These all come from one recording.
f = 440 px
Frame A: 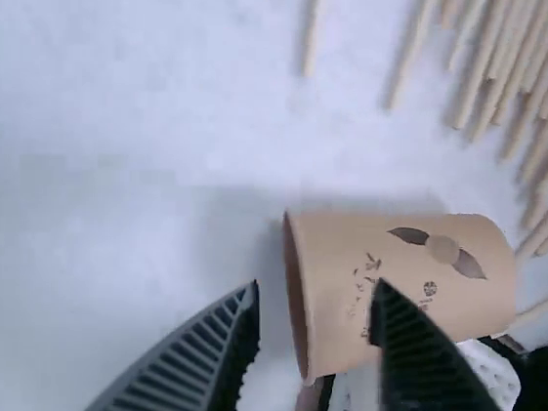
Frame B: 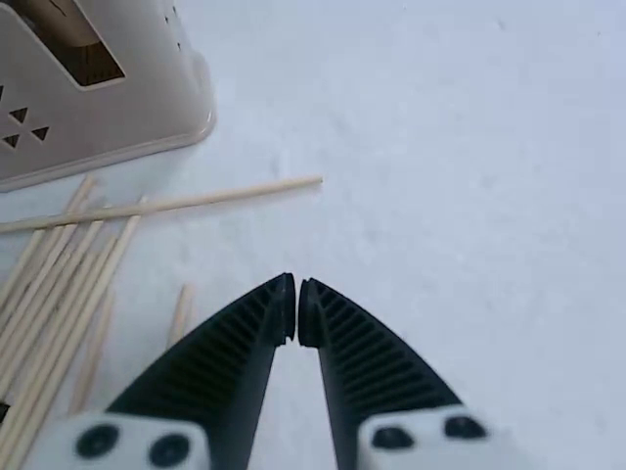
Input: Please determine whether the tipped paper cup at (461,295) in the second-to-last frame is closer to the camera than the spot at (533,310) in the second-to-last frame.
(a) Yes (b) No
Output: a
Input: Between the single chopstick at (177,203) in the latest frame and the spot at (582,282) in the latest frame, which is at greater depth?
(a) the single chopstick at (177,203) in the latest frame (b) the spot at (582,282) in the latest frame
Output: a
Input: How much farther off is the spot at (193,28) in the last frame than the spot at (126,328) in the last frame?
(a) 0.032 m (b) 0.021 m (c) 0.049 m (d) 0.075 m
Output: d
